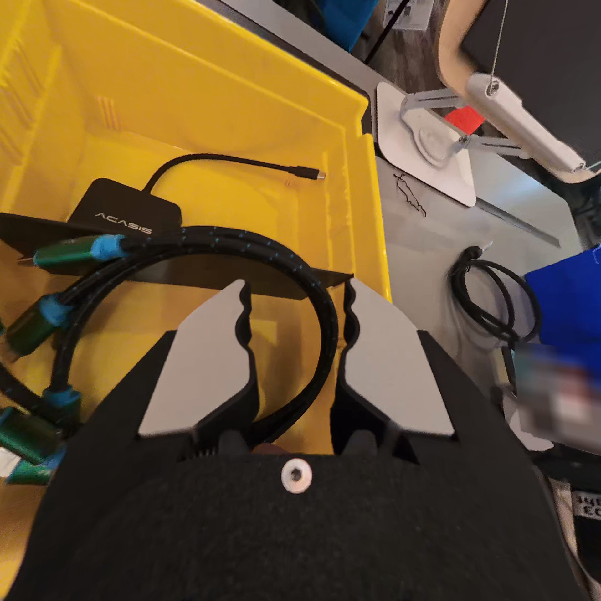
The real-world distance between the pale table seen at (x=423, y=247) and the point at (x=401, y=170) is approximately 12.4 cm.
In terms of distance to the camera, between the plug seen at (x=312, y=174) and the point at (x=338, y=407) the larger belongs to the plug seen at (x=312, y=174).
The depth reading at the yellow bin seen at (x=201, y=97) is 19.2 cm.
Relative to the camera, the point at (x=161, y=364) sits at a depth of 7.8 cm.
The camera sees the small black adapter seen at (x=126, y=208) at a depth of 18.3 cm.
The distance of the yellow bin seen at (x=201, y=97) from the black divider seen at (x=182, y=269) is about 13.7 cm.
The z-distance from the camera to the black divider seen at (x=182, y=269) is 16.6 cm.
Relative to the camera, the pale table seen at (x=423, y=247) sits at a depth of 35.7 cm.
